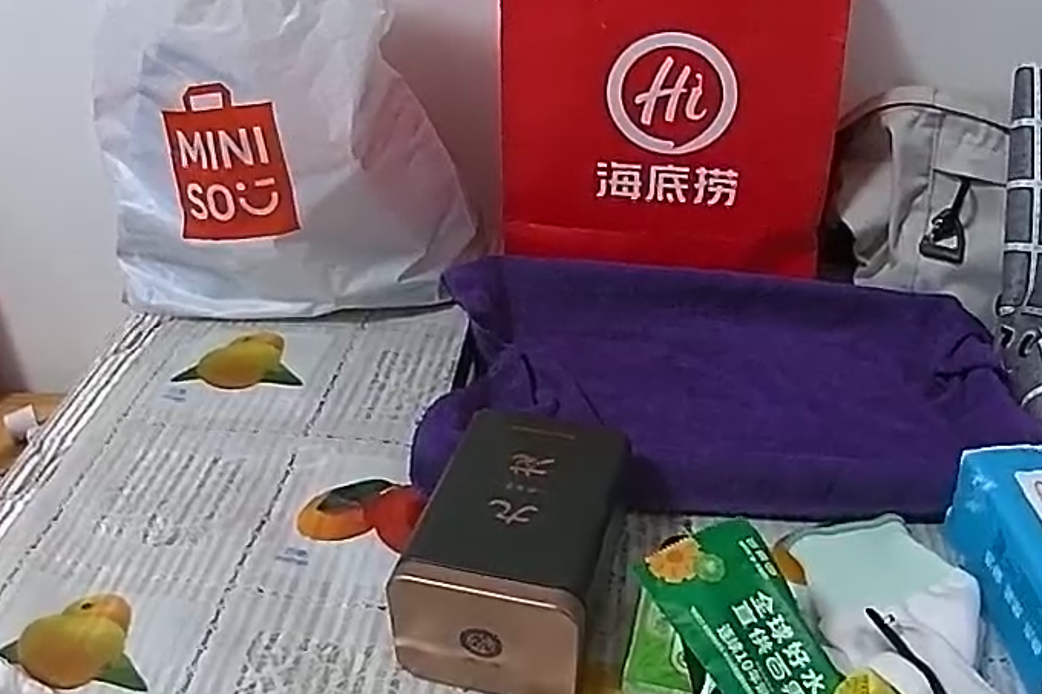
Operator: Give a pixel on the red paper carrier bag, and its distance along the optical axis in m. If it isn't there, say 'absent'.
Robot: (676, 88), 0.582 metres
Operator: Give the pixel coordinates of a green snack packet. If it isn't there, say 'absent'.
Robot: (753, 654)
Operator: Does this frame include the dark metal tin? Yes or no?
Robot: Yes
